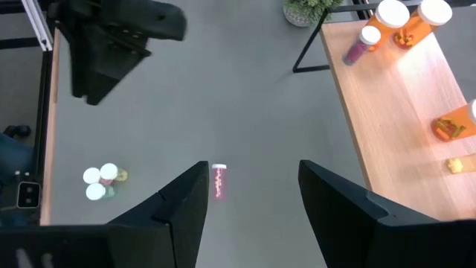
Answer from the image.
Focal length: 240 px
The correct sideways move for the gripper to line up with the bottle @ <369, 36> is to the right.
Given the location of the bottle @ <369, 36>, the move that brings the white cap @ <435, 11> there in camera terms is 10 cm to the left, 4 cm down and 0 cm back.
